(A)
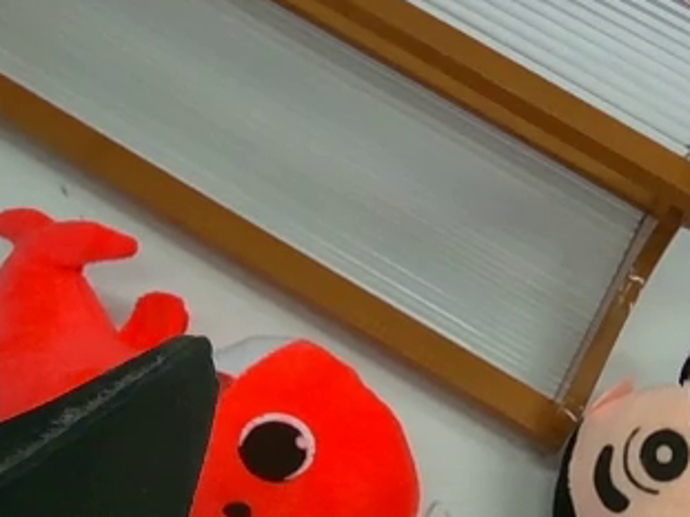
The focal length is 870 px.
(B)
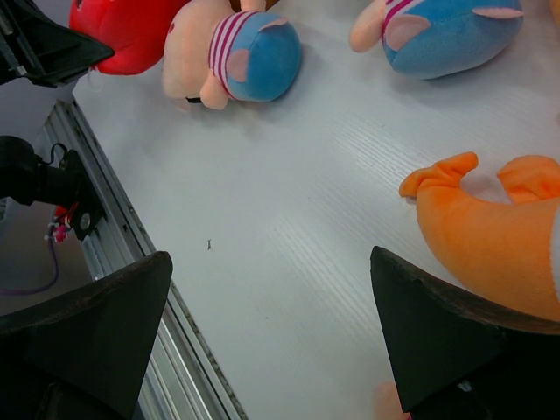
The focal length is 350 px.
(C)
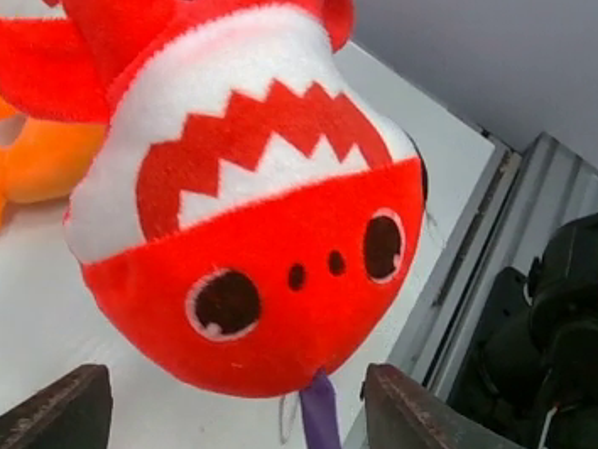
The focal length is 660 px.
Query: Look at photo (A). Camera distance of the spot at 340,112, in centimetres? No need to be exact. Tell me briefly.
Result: 51 centimeters or so.
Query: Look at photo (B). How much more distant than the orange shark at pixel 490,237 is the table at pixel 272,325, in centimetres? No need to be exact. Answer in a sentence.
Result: It's 14 centimeters deeper.
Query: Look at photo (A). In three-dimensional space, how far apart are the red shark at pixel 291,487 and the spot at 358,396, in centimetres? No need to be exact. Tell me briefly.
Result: Roughly 4 centimeters.
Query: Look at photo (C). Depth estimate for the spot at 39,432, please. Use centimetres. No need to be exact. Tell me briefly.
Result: Close to 10 centimeters.
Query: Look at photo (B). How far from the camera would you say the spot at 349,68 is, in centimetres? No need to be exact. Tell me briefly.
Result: Roughly 34 centimeters from the viewpoint.
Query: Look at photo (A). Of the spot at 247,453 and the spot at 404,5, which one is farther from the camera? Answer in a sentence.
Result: The spot at 404,5 is the more distant one.
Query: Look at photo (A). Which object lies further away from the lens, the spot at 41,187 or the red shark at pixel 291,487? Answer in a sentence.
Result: The spot at 41,187 is the farther one.
